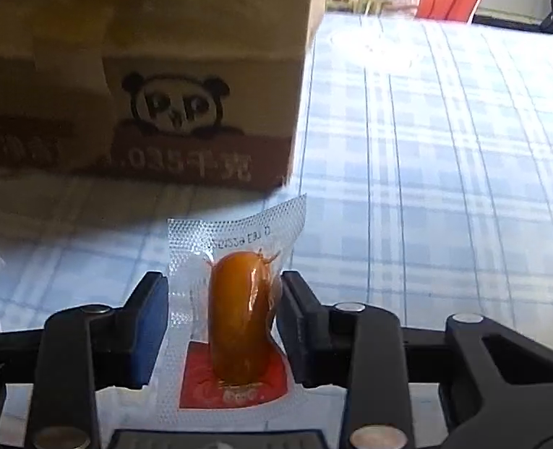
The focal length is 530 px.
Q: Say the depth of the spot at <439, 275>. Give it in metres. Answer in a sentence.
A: Looking through the camera, the spot at <439, 275> is about 0.243 m away.
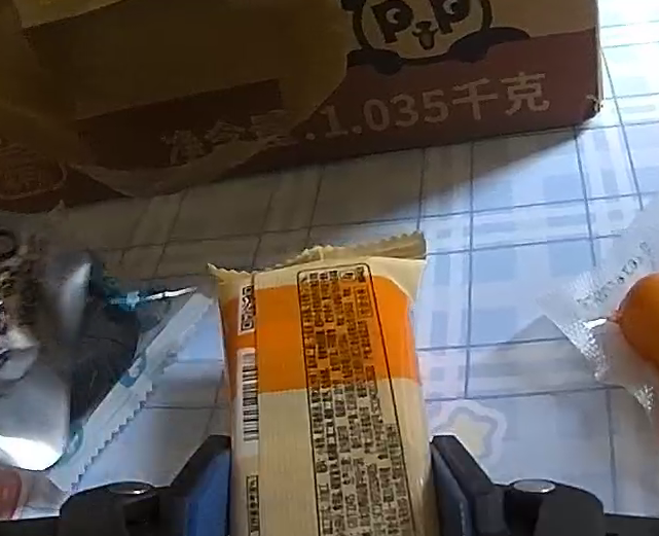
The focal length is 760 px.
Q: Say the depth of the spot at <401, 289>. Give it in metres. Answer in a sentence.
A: Looking through the camera, the spot at <401, 289> is about 0.161 m away.
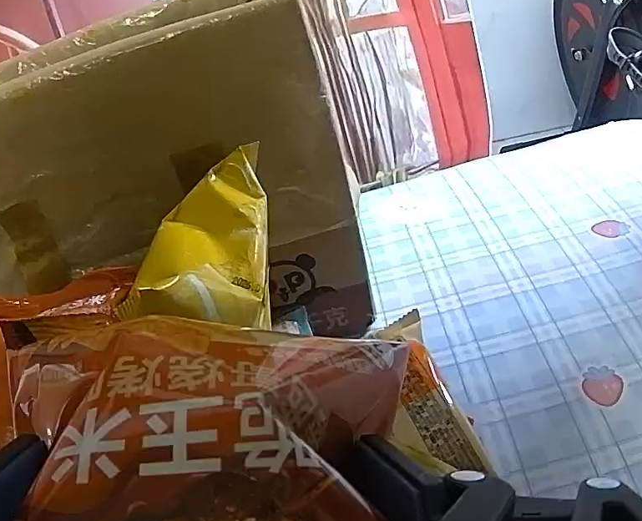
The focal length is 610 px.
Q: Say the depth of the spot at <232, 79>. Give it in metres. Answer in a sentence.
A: Looking through the camera, the spot at <232, 79> is about 0.318 m away.
